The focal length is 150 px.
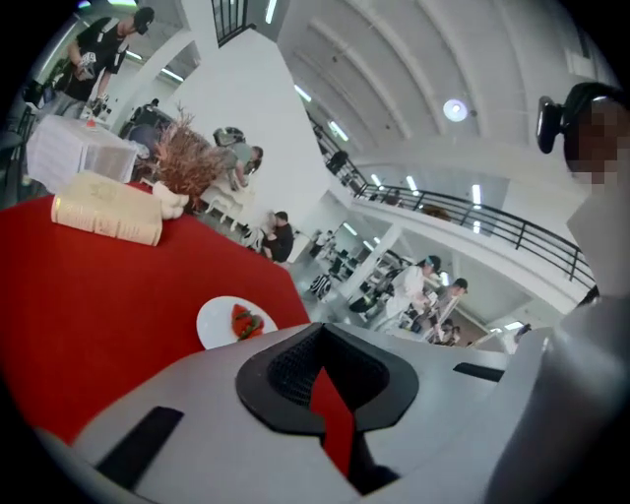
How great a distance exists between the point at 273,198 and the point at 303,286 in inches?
72.02

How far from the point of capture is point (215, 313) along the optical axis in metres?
0.206

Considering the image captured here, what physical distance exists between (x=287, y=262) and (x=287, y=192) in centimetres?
150.4

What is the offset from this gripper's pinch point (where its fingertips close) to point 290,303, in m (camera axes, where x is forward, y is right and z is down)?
(0.317, -0.092, 0.106)

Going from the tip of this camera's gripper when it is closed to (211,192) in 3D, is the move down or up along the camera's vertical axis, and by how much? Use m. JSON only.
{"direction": "up", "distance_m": 1.085}

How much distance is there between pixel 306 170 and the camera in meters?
2.934

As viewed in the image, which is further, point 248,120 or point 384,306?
point 248,120

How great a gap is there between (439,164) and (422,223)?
2.528 metres

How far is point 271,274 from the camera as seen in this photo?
50.5 cm

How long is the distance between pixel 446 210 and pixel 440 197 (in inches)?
20.08

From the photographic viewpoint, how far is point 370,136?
4873mm

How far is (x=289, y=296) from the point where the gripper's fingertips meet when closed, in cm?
37.8

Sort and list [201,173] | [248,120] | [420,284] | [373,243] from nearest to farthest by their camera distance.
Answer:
[201,173] < [420,284] < [248,120] < [373,243]

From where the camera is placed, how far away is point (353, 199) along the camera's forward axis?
502.1 centimetres

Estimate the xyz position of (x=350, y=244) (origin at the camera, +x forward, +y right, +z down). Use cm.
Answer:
(521.5, 112.7, -21.3)

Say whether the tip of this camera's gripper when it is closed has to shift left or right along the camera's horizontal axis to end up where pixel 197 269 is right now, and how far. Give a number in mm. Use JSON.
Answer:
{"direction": "left", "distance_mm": 268}

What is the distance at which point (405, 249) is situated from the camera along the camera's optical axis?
3.972 meters

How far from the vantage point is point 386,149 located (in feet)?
15.546

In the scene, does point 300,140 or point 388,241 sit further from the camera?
point 388,241

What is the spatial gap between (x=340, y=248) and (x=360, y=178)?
108.41 inches

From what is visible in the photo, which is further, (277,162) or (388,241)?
(388,241)

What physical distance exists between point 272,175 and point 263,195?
0.424 m

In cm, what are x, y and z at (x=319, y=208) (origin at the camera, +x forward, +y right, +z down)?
(467.6, 0.9, -136.4)

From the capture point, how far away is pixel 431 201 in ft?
11.178

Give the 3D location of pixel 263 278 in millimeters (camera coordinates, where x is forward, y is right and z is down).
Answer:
(446, -174, 86)

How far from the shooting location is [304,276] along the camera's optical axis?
125.47 inches

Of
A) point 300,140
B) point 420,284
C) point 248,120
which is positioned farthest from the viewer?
point 300,140
